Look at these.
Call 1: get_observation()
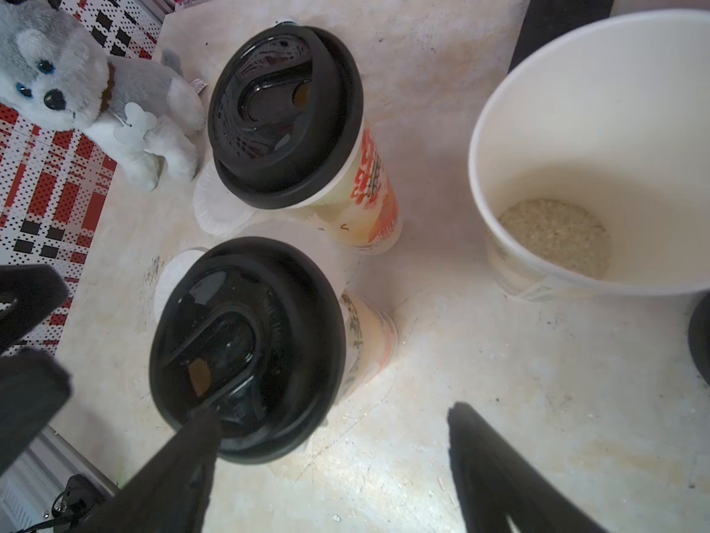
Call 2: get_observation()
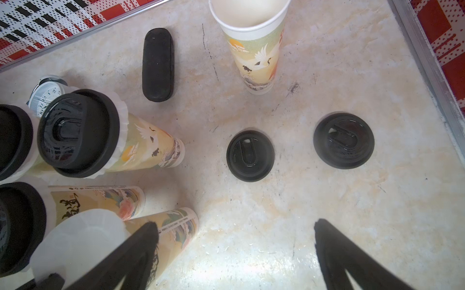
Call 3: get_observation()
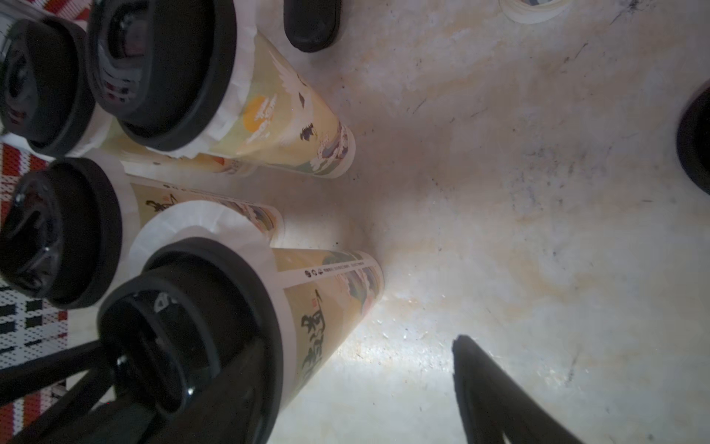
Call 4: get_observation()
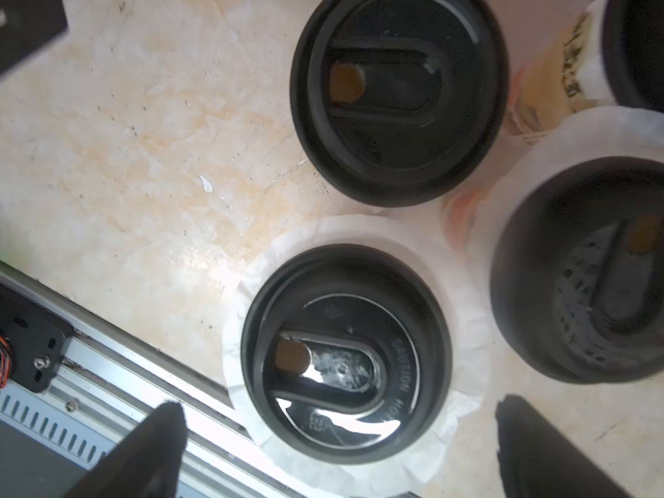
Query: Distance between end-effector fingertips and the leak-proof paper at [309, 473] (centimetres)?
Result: 9.0
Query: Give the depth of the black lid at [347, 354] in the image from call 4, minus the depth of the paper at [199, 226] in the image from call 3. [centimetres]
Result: 4.2
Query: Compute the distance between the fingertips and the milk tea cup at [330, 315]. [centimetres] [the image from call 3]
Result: 3.7
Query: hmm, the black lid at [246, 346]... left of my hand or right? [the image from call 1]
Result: left
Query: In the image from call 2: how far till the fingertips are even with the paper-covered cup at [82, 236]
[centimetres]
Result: 3.4
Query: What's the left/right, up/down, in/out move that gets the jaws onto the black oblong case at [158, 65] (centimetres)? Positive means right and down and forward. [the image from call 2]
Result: -16.5, -7.1, +31.8
